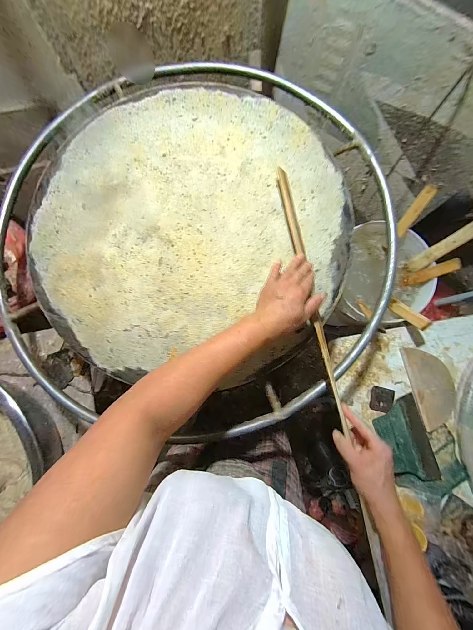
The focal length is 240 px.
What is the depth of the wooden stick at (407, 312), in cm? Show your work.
Edge pixels: (389, 302), (428, 326)
Real size: about 12.0 cm
Size in pixels = sqrt((428 - 389)^2 + (326 - 302)^2) = 46 px
Distance from the camera = focal length * real size / size in pixels = 240 * 12.0 / 46 = 62.6 cm
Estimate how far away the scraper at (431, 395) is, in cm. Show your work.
Edge pixels: (407, 347), (434, 430)
Real size: about 22.7 cm
Size in pixels = sqrt((434 - 407)^2 + (430 - 347)^2) = 87 px
Distance from the camera = focal length * real size / size in pixels = 240 * 22.7 / 87 = 62.6 cm
